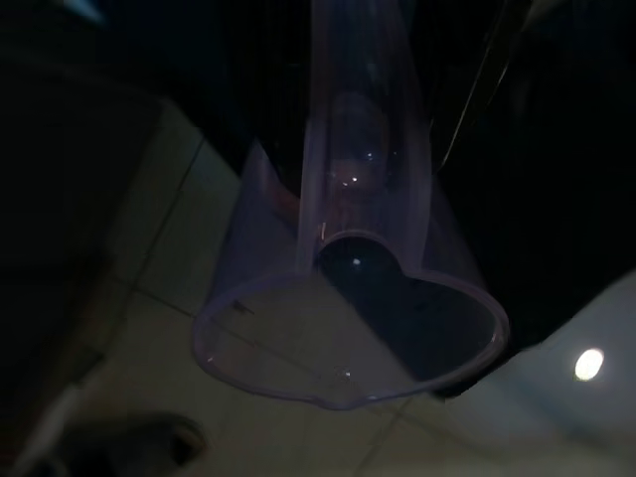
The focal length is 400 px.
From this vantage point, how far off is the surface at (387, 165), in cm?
7.7 cm
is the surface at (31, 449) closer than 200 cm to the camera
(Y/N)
Y
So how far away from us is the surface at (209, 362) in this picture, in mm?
116 mm
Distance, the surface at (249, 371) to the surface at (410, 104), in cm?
9.5 cm
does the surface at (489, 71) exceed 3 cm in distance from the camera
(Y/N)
Y
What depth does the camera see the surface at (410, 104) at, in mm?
77 mm
